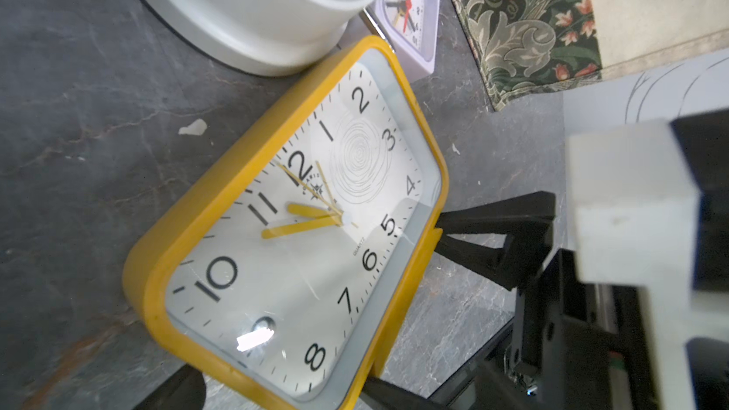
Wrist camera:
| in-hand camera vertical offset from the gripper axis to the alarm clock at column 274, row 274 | Up: 0.7in. |
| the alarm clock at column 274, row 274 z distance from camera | 4.4in. |
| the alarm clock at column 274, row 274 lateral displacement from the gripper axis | Left: 1.0in. |
